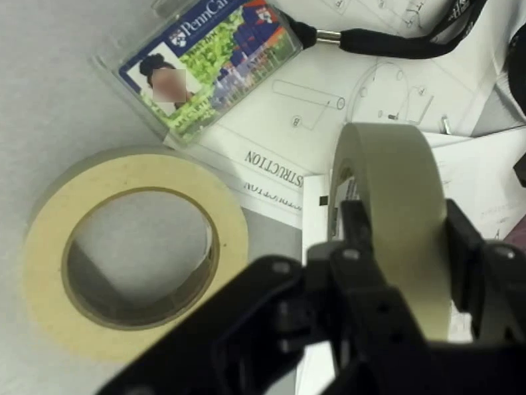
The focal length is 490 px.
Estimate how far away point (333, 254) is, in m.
0.13
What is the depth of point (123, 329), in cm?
27.1
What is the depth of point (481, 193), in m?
0.41
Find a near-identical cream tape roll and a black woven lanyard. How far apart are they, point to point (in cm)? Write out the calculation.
Near-identical cream tape roll: pixel (89, 330), depth ≈ 26.1 cm
Black woven lanyard: pixel (396, 43), depth ≈ 32.0 cm
Difference across the image ≈ 24.4 cm
Depth difference = 32.0 − 26.1 = 5.9 cm
Total distance = √(difference across the image² + depth difference²) = √(24.4² + 5.9²) = 25.1 cm
